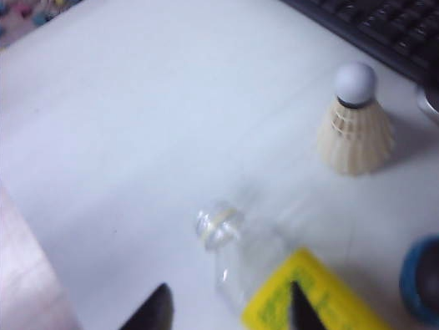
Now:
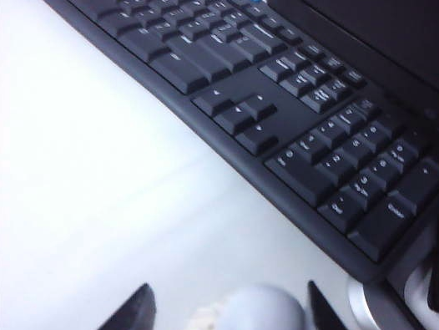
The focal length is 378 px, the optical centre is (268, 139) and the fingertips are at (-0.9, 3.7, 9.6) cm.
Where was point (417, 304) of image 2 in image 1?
out of view
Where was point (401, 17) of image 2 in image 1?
out of view
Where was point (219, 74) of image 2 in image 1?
out of view
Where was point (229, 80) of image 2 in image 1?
out of view
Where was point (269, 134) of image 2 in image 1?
[358, 8]
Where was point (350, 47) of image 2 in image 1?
out of view
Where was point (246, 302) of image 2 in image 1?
[343, 70]
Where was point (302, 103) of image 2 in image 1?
out of view
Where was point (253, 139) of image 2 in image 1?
[347, 14]
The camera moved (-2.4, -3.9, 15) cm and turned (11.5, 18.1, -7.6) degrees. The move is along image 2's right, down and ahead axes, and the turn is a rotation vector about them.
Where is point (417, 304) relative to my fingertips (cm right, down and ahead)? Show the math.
Match in image 1: out of view, so can't triangulate
Depth by eye ≈ 19.1 cm
Right of the camera = (x - centre x) * depth / focal length = (417 - 268) * 19.1 / 378 = 7.5 cm
Down from the camera = (y - centre y) * depth / focal length = (304 - 139) * 19.1 / 378 = 8.3 cm
Offset = (right, down, depth) - fingertips = (7.5, 8.3, 19.1) - (-0.9, 3.7, 9.6) = (8.4, 4.6, 9.5) cm
Is that point where the fingertips would close? no
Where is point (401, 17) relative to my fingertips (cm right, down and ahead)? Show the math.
Match in image 1: out of view, so can't triangulate
Depth by eye ≈ 15.6 cm
Right of the camera = (x - centre x) * depth / focal length = (401 - 268) * 15.6 / 378 = 5.5 cm
Down from the camera = (y - centre y) * depth / focal length = (17 - 139) * 15.6 / 378 = -5.0 cm
Offset = (right, down, depth) - fingertips = (5.5, -5.0, 15.6) - (-0.9, 3.7, 9.6) = (6.4, -8.7, 6.0) cm
Is that point where the fingertips would close? no
